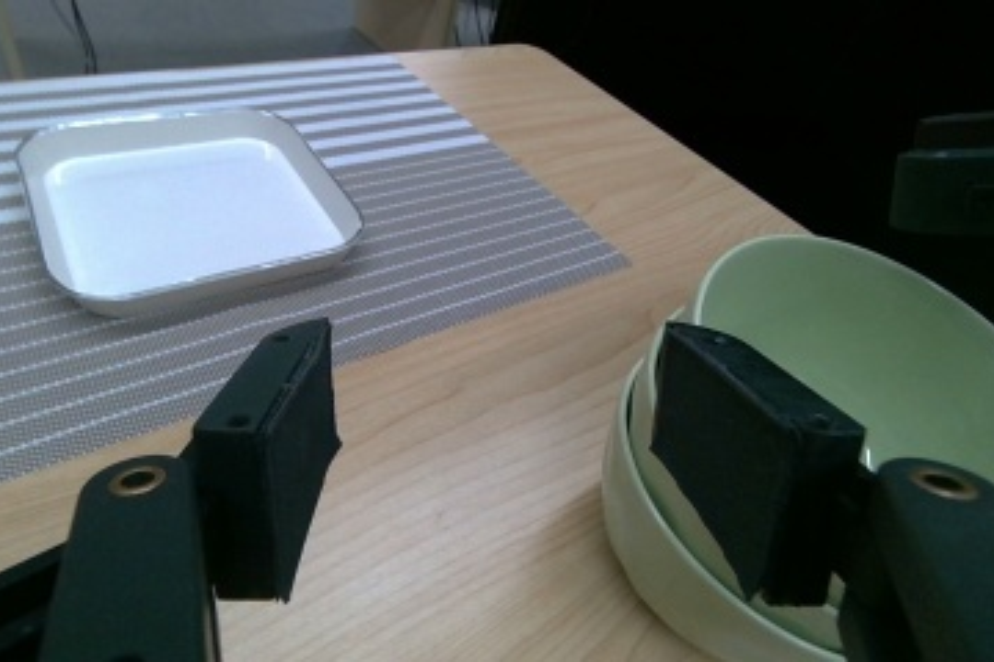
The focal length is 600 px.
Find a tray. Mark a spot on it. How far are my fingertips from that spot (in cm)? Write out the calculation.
Where the fingertips would meet: pixel (495, 371), depth ≈ 11.4 cm
Tray: pixel (189, 205), depth ≈ 33.1 cm
Forward = object depth - fingertip depth = 33.1 - 11.4 = 21.7 cm
Right of the fingertips ≈ -15.1 cm
Down from the fingertips ≈ -7.7 cm
Total distance = √(forward² + right² + down²) = √(21.7² + (-15.1)² + (-7.7)²) = 27.5 cm
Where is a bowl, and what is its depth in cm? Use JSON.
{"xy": [884, 343], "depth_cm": 21.0}
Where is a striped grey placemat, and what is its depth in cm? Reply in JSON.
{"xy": [6, 379], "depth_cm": 23.9}
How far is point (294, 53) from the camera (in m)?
2.093
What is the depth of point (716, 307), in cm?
19.3
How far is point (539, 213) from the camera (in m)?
0.396
